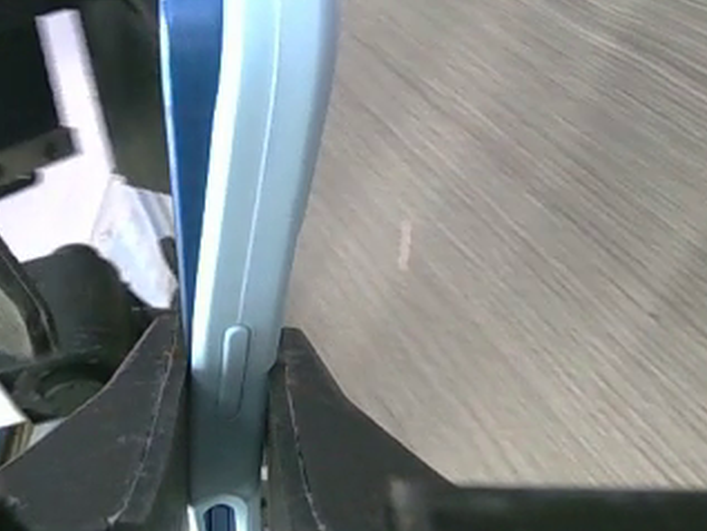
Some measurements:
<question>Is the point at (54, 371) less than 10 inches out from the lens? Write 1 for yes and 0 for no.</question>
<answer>0</answer>
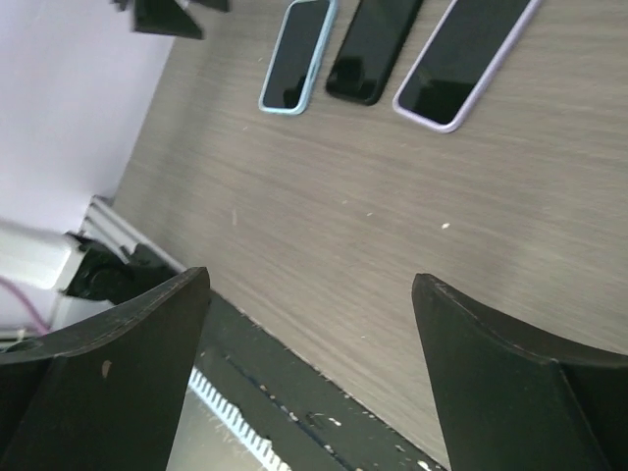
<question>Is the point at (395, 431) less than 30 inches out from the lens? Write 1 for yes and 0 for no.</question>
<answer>1</answer>
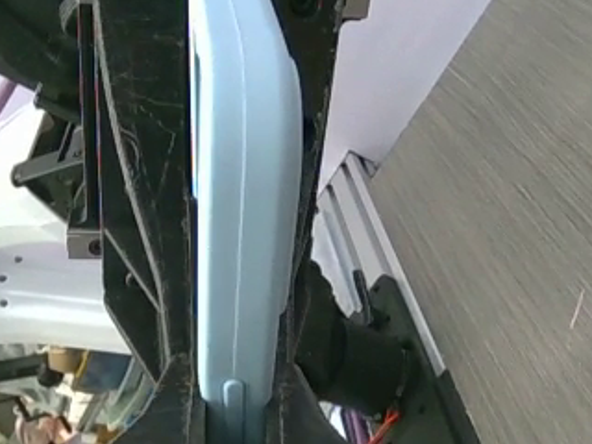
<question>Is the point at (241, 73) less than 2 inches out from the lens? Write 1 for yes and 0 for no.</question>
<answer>0</answer>
